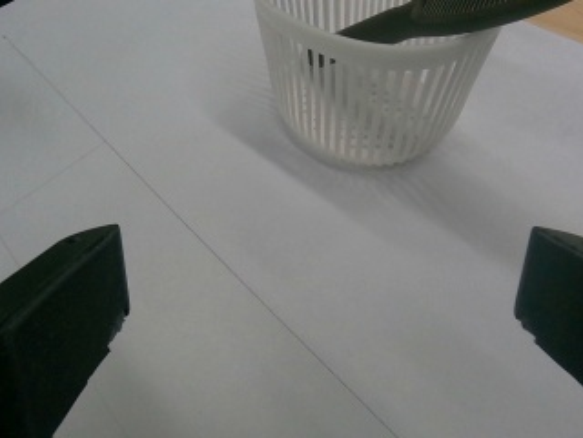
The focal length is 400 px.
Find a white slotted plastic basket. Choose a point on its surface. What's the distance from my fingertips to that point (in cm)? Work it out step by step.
Where the fingertips would meet: pixel (314, 241), depth ≈ 11.2 cm
White slotted plastic basket: pixel (376, 97), depth ≈ 19.8 cm
Ahead = object depth - fingertip depth = 19.8 - 11.2 = 8.6 cm
Right of the fingertips ≈ 3.8 cm
Down from the fingertips ≈ -6.7 cm
Total distance = sqrt(ahead^2 + right^2 + down^2) = sqrt(8.6^2 + 3.8^2 + (-6.7)^2) = 11.5 cm
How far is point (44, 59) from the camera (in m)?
0.350
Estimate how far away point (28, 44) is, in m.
0.364
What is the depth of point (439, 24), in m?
0.179
